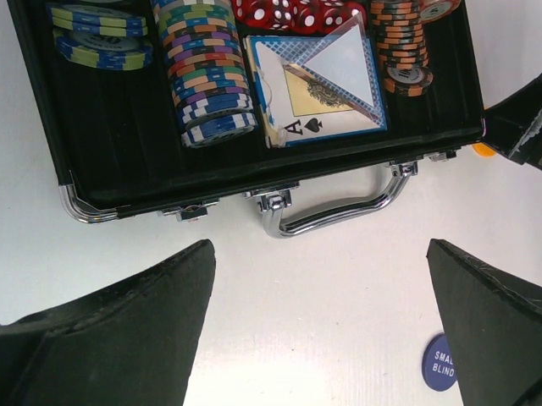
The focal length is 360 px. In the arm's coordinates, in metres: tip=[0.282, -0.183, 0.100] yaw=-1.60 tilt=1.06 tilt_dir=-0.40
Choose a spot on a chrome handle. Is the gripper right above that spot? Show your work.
Chrome handle: pixel (272, 198)
Where the gripper would land: (243, 241)
Offset right in the picture ≈ 0.007 m
Offset up in the picture ≈ 0.026 m
Picture right, in the arm's axes = (cos(yaw), sin(yaw)) = (cos(-1.60), sin(-1.60)) = (-0.029, -1.000)
Picture up, in the arm's axes = (-sin(yaw), cos(yaw)) = (1.000, -0.029)
Move = offset right × picture right + offset up × picture up = 0.007 × (-0.029, -1.000) + 0.026 × (1.000, -0.029) = (0.026, -0.008) m
Target = tip + move = (0.282, -0.183) + (0.026, -0.008) = (0.308, -0.191) m
Length of the move = √(0.026² + (-0.008)²) = 0.027 m
Lined up (within 0.02 m)? 0.027 ≥ 0.02, so no
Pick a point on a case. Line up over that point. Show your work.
Case: pixel (129, 173)
Where the gripper would land: (243, 241)
Offset right in the picture ≈ -0.065 m
Offset up in the picture ≈ 0.037 m
Picture right, in the arm's axes = (cos(yaw), sin(yaw)) = (cos(-1.60), sin(-1.60)) = (-0.029, -1.000)
Picture up, in the arm's axes = (-sin(yaw), cos(yaw)) = (1.000, -0.029)
Move = offset right × picture right + offset up × picture up = -0.065 × (-0.029, -1.000) + 0.037 × (1.000, -0.029) = (0.039, 0.064) m
Target = tip + move = (0.282, -0.183) + (0.039, 0.064) = (0.321, -0.119) m
Length of the move = √(0.039² + 0.064²) = 0.075 m
Lined up before the move (within 0.02 m)? 0.075 ≥ 0.02, so no
